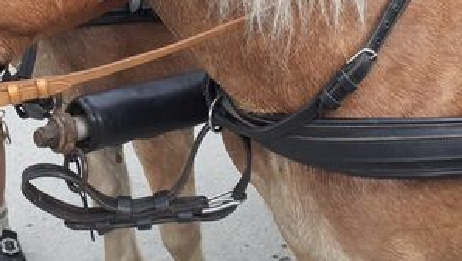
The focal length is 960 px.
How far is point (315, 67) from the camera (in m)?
1.320
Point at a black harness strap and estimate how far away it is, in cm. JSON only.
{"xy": [129, 205], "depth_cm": 157.2}
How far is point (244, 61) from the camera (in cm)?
134.9
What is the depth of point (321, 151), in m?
1.325
